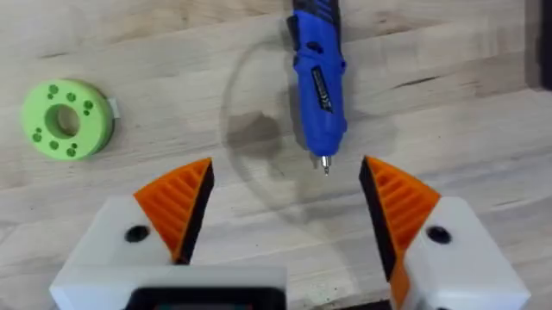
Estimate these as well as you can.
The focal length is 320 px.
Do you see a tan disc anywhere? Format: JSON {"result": false}
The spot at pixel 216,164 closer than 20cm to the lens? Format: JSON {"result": false}
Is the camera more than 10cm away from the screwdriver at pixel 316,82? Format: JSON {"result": true}
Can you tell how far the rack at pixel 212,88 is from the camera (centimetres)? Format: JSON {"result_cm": null}
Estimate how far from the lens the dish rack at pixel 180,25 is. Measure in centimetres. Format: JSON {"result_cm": null}
